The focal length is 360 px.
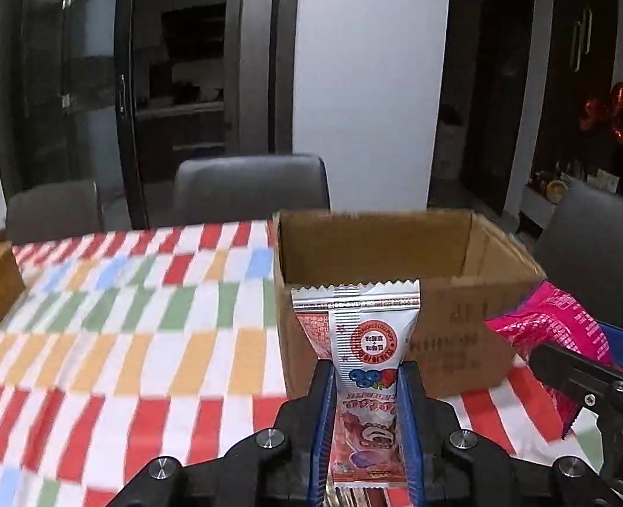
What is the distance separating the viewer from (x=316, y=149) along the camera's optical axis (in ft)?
4.632

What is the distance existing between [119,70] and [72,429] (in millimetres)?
1501

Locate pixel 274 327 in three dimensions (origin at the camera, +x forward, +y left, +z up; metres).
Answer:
(0.444, 0.047, -0.092)

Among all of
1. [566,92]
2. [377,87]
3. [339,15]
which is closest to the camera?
[339,15]

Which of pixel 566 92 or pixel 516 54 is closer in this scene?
pixel 566 92

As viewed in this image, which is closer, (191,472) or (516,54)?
(191,472)

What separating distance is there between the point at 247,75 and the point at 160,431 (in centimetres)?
148.3

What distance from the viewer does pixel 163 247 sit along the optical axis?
650 millimetres

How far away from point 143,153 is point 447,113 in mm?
3063

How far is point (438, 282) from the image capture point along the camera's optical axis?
257 millimetres

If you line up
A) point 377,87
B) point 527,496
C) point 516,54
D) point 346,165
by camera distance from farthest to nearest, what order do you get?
point 516,54 > point 346,165 > point 377,87 > point 527,496

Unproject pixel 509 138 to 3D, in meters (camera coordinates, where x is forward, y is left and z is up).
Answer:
(2.536, -1.583, 0.989)

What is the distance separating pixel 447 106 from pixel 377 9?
2450 millimetres

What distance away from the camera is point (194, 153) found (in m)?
3.309

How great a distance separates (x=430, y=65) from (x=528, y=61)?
159.3 cm

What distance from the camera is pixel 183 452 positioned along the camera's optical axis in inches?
11.21

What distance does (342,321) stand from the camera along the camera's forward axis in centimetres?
11.3

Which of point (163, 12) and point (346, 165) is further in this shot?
point (163, 12)

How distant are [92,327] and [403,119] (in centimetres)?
131.5

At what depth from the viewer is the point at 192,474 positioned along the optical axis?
6.9 cm

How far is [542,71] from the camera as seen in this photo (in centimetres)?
193.0

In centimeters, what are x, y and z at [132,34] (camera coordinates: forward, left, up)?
(123.0, 82.1, 95.8)

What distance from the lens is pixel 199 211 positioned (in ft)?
2.674
